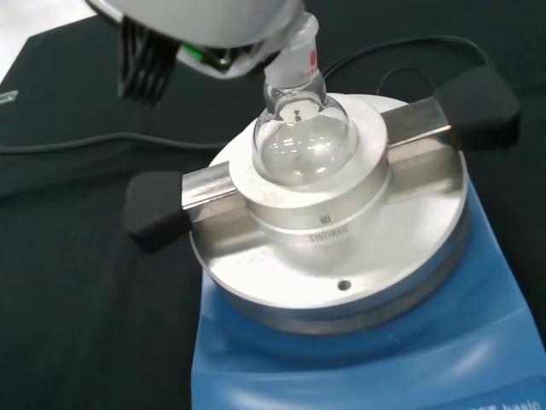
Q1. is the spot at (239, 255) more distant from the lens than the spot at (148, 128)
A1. Nope

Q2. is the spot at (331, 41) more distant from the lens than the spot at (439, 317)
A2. Yep

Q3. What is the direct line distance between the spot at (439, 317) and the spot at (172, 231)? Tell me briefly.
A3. The distance from the spot at (439, 317) to the spot at (172, 231) is 0.137 m.

